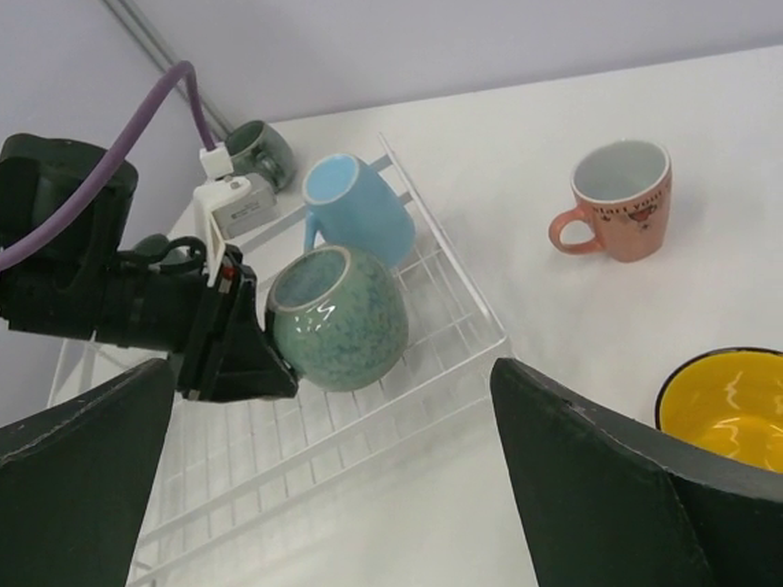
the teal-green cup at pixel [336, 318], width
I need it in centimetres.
9.8 centimetres or so.
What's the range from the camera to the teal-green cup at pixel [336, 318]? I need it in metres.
Somewhere near 0.374 metres.
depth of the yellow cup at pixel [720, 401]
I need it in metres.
About 0.328 metres.
